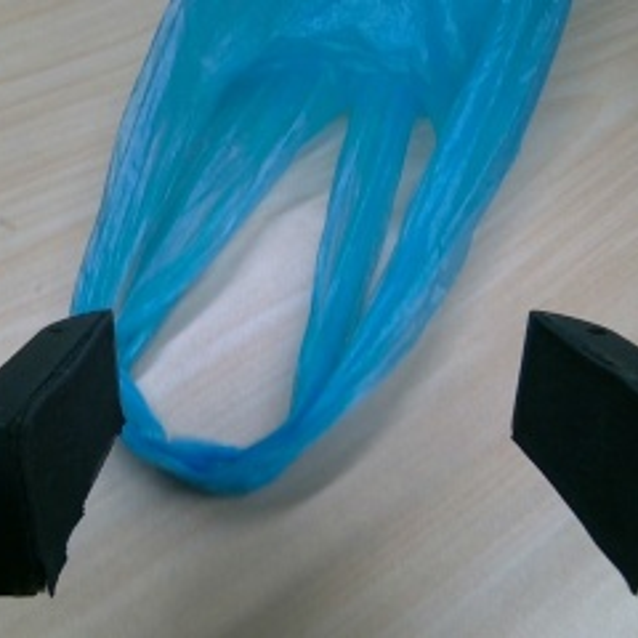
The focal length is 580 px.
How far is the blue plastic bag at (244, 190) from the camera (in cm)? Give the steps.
Physical size ≈ 12.1 cm
Endpoints: (119, 142), (456, 272)
Size in the image = sqrt((456 - 119)^2 + (272 - 142)^2) = 361 px
Distance = focal length * physical size / size in the image = 580 * 12.1 / 361 = 19.4 cm
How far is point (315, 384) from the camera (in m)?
0.154
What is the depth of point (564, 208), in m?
0.190
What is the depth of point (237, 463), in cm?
14.0
